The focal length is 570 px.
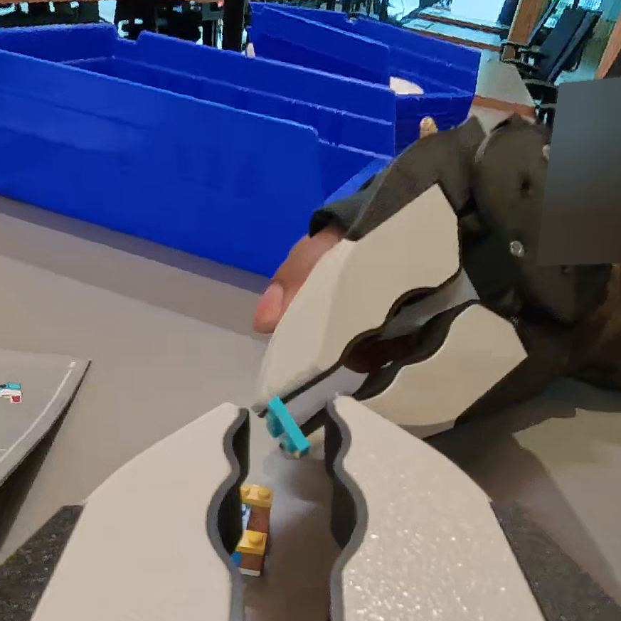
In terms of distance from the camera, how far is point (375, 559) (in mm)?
77

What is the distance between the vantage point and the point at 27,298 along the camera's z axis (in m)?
0.349

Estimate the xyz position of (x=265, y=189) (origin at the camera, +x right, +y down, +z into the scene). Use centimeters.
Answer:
(-2.9, -7.1, 39.5)

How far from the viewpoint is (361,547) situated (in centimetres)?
8.0

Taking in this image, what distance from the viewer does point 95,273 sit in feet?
1.292

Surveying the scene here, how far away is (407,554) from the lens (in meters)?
0.079

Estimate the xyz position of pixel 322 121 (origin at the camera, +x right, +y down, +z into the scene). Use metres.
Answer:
(0.009, -0.158, 0.573)

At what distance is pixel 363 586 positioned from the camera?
72 mm

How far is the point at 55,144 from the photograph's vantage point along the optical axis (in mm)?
437

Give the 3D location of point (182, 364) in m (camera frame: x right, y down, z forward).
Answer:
(-0.071, 0.032, 0.314)

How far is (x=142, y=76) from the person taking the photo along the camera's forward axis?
60.9cm

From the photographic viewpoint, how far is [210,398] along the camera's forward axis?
11.45 inches
